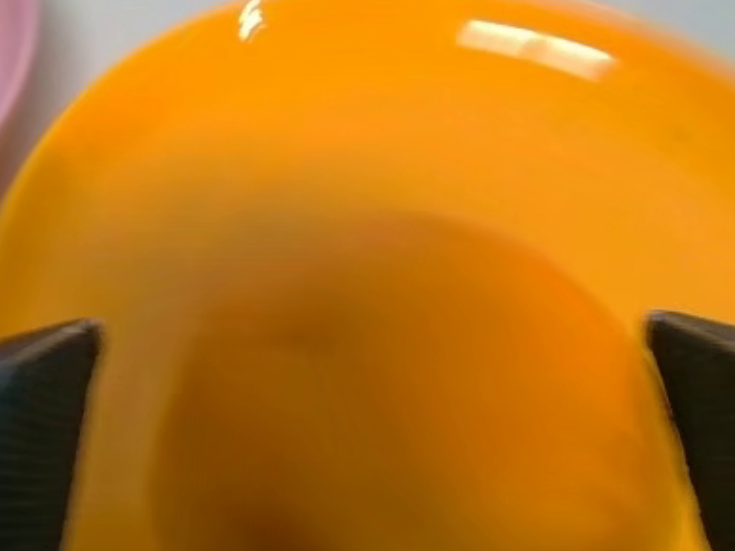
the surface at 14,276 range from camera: 0.134 m
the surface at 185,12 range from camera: 0.210 m
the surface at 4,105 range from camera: 0.165 m
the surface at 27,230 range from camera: 0.140 m
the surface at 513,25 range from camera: 0.207 m
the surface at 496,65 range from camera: 0.208 m
